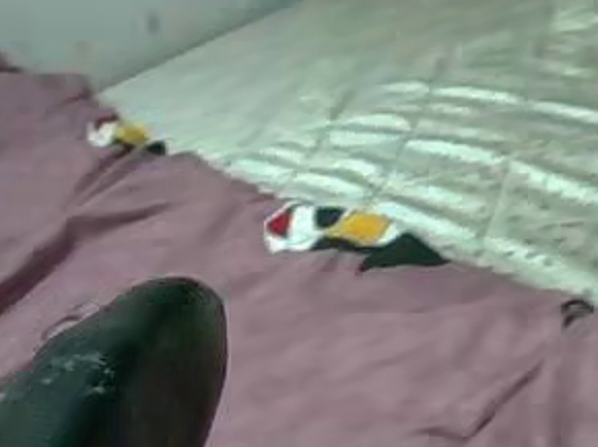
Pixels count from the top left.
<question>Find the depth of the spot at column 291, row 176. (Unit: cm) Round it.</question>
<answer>66 cm or so.</answer>
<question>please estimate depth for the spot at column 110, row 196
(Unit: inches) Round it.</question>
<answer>Estimated at 25 in.</answer>
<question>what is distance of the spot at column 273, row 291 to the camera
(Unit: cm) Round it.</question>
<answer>43 cm, roughly.</answer>
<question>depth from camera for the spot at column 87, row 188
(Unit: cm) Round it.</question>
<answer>I'd say 77 cm.</answer>
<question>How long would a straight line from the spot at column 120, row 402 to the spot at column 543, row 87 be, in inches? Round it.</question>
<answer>roughly 23 in</answer>
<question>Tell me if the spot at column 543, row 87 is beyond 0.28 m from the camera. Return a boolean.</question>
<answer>true</answer>
